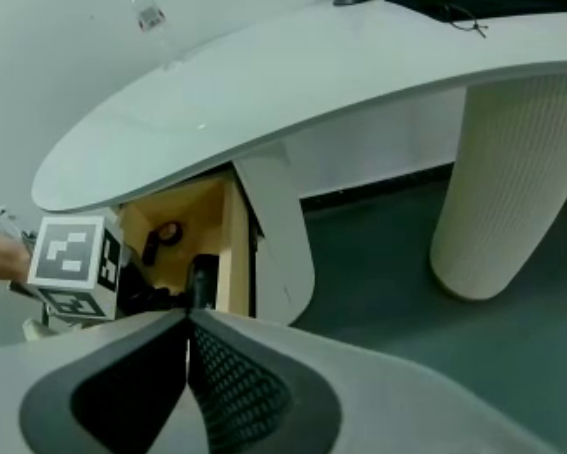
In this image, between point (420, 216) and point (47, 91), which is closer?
point (47, 91)

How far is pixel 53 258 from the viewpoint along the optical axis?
0.17 m

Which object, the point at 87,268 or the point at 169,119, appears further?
the point at 169,119

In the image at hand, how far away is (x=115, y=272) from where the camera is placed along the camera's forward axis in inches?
8.72

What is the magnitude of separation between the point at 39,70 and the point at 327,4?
900 millimetres

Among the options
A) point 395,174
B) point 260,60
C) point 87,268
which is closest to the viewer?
point 87,268

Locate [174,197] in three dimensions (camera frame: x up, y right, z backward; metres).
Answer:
(0.051, -0.193, -0.445)

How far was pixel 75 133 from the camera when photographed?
1.411ft

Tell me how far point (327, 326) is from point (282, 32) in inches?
32.66

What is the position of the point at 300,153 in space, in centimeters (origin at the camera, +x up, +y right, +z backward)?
(25.4, 6.5, -93.6)

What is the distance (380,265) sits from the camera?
3.171ft

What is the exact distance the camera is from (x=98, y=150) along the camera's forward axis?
12.80 inches

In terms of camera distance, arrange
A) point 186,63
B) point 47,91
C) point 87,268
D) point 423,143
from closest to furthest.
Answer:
point 87,268
point 186,63
point 47,91
point 423,143

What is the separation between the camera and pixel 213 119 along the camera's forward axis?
283mm

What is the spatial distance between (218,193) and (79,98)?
0.67m

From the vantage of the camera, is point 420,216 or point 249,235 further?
point 420,216

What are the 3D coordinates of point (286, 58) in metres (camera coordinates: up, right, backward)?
(0.245, 0.017, -0.351)

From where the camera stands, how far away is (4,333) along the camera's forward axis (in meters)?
0.95

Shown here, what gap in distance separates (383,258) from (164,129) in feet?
2.88

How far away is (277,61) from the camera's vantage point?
1.153 feet

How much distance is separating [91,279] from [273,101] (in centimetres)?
25.2

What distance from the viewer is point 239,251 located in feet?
1.15

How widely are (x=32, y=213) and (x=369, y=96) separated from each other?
1633 millimetres
